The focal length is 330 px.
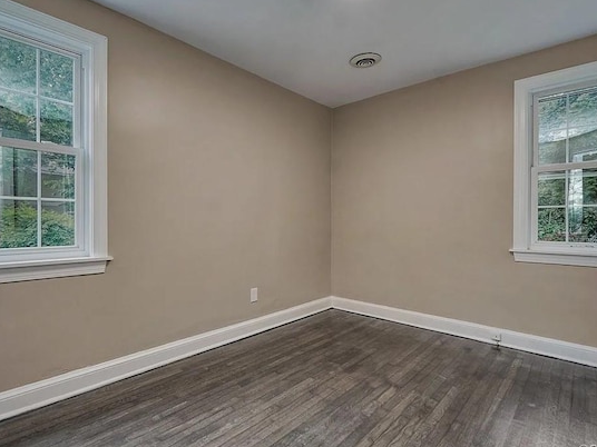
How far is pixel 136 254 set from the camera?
2.35m

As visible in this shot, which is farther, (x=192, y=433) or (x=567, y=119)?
(x=567, y=119)

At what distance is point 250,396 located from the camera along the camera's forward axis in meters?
2.06

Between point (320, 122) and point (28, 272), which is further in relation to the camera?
point (320, 122)

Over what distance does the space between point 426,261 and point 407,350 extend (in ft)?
3.26

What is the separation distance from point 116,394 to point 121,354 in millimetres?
288

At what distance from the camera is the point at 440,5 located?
7.13ft

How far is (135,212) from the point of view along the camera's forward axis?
234cm

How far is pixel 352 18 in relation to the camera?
2316 mm

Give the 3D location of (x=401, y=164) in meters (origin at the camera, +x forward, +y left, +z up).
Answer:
(3.55, -1.11, 0.64)

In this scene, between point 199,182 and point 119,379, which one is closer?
point 119,379

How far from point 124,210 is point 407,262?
274 centimetres

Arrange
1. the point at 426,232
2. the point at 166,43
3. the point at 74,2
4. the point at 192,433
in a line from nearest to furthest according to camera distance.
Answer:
the point at 192,433, the point at 74,2, the point at 166,43, the point at 426,232

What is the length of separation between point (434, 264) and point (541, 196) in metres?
1.07

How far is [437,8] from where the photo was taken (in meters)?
2.21

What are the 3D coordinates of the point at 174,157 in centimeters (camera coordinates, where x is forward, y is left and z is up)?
(256, 98, 52)

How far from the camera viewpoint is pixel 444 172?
3268 millimetres

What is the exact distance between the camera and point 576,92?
2.73m

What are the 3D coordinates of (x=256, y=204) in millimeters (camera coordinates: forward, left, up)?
(3228, 415, 192)

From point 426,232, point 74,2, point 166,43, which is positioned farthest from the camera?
point 426,232

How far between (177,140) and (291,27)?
47.7 inches

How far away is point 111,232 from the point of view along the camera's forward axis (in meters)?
2.23

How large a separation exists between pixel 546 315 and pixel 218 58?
3536 mm
